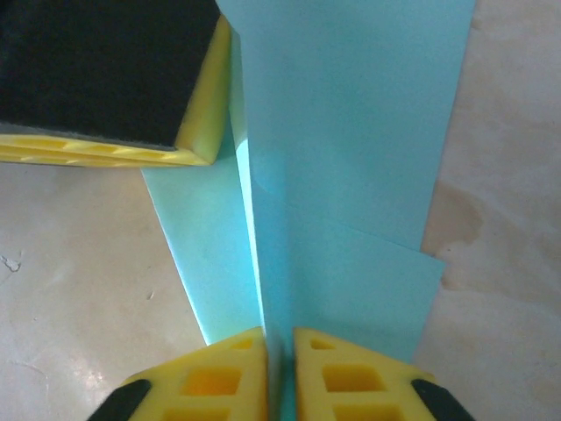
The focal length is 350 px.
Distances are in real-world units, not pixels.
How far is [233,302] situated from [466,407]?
0.224ft

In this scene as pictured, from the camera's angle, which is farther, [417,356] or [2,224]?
[2,224]

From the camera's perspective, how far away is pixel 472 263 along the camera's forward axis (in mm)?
100

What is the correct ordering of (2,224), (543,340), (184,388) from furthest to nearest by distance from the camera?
1. (2,224)
2. (543,340)
3. (184,388)

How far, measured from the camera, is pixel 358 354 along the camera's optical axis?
0.240 feet

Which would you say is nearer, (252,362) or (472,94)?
(252,362)

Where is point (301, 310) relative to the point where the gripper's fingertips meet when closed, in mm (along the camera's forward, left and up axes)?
(5, -5, 8)

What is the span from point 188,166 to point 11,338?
0.074 meters

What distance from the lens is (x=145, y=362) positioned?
0.098m

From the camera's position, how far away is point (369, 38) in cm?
12.3

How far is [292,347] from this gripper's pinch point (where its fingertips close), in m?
0.004

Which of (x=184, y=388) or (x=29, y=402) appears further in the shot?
(x=29, y=402)

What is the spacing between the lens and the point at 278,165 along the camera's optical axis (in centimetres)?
11.2

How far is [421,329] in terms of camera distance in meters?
0.096

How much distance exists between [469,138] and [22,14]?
0.117 m

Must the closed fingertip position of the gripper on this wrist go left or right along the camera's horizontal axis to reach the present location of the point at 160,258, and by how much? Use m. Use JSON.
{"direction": "left", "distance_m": 0.038}

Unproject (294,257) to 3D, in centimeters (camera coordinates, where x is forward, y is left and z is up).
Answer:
(10.3, -0.4, -1.3)

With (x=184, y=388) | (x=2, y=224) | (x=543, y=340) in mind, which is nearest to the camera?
(x=184, y=388)

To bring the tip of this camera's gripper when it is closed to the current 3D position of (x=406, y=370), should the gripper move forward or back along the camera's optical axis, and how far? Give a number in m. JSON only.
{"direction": "back", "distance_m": 0.026}

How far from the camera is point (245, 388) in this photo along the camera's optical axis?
0.201ft

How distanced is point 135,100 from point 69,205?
2.71 inches

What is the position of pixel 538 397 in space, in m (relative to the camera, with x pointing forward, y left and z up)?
(0.089, -0.067, -0.048)

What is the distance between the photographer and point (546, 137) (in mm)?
110

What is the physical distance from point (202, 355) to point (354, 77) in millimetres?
100

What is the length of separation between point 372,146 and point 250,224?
0.047 m

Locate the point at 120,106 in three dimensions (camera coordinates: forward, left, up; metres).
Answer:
(0.062, 0.029, 0.020)

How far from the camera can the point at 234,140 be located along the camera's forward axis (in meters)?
0.117
